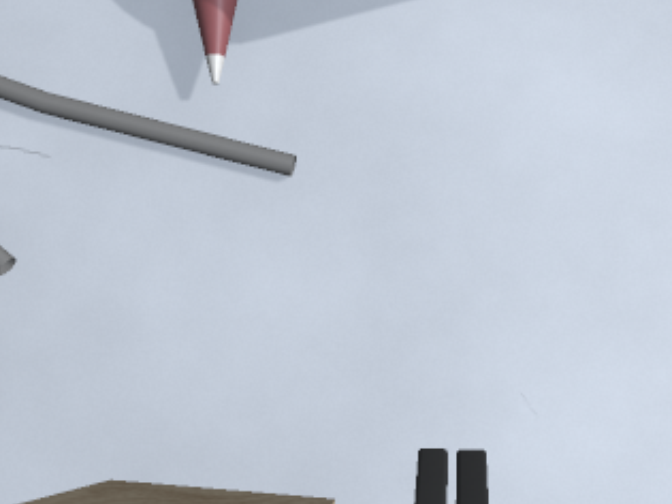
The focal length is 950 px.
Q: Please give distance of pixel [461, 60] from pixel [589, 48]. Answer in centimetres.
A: 3.7 cm
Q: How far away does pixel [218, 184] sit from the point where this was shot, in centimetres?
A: 26.5 cm
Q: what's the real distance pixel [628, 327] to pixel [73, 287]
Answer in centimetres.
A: 14.9 cm
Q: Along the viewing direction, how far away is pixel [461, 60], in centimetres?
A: 26.7 cm
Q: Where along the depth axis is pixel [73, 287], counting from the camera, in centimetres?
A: 26.3 cm
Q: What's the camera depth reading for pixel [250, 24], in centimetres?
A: 27.2 cm
